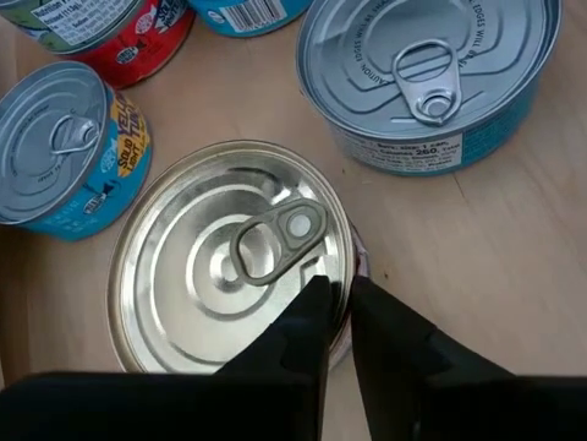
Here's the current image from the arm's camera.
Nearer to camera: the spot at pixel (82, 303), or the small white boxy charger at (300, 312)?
There isn't a small white boxy charger in this view.
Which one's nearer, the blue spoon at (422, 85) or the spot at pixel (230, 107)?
I'd need a view that shows the blue spoon, and this one doesn't.
between the gold-lidded tin at (232, 276) and the spot at pixel (126, 27) which is further from camera
The spot at pixel (126, 27)
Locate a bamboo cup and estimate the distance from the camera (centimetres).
I don't see a bamboo cup.
How far would I have to move to get from the spot at pixel (191, 250) to the spot at pixel (314, 42) in a straight line?
9.0cm
